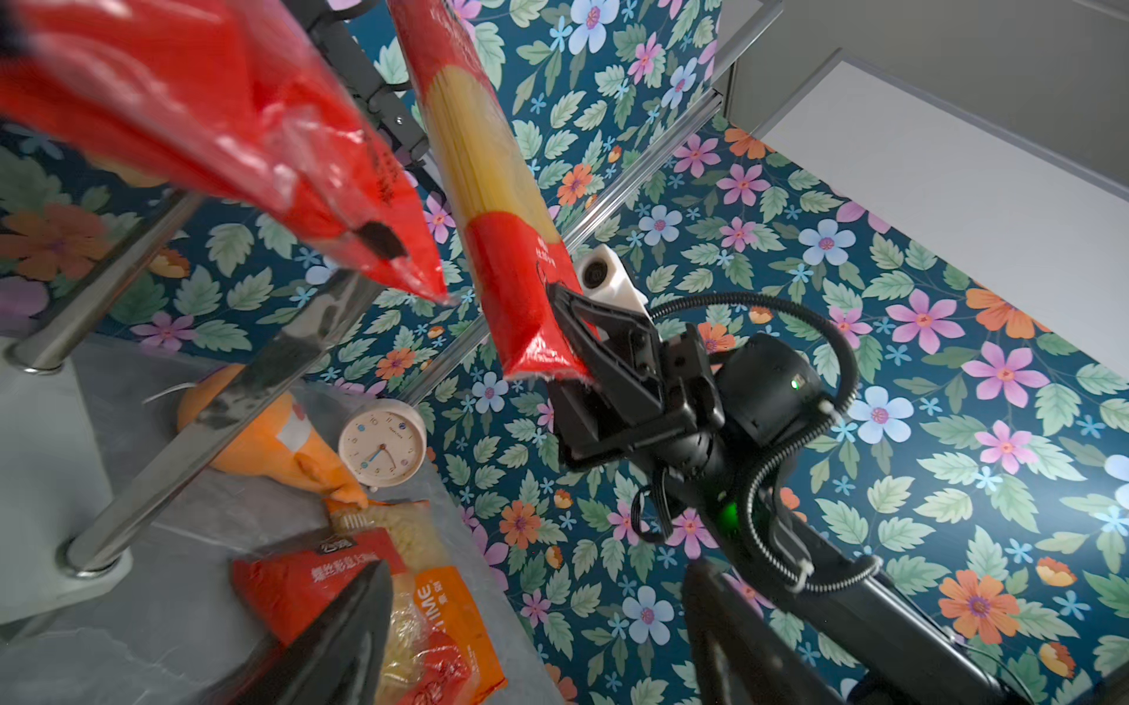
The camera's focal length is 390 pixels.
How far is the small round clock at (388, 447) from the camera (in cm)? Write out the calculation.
Actual size: about 12.0 cm
Endpoints: (361, 412), (410, 476)
Apparent size = sqrt((410 - 361)^2 + (476 - 412)^2) = 81 px
Depth = focal length * actual size / apparent size = 390 * 12.0 / 81 = 57.8 cm
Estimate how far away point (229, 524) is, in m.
0.404
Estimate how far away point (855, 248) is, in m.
0.702
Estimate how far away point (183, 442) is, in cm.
24.0
